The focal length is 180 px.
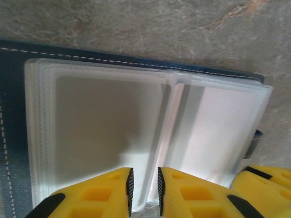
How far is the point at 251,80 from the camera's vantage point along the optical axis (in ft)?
0.423

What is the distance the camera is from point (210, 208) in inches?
2.25

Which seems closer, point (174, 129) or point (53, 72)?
point (53, 72)

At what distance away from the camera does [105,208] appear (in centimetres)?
5.5

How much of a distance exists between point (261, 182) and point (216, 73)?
2.98 inches

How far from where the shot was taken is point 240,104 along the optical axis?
114mm

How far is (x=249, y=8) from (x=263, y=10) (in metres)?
0.013

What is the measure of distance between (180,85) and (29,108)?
0.072 meters

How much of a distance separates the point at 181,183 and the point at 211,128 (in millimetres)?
55

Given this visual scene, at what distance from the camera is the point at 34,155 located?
0.084 m

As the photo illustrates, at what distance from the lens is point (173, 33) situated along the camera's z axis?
0.092m

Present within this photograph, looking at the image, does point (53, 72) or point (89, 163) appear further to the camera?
point (89, 163)

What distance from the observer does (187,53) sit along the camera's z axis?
0.100 metres

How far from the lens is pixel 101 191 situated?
70 mm

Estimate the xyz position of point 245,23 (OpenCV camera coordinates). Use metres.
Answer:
(0.063, -0.052, 0.108)

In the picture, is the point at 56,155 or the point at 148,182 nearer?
the point at 56,155

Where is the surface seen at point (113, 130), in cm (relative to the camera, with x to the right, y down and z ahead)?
(-1.5, 1.1, 9.2)
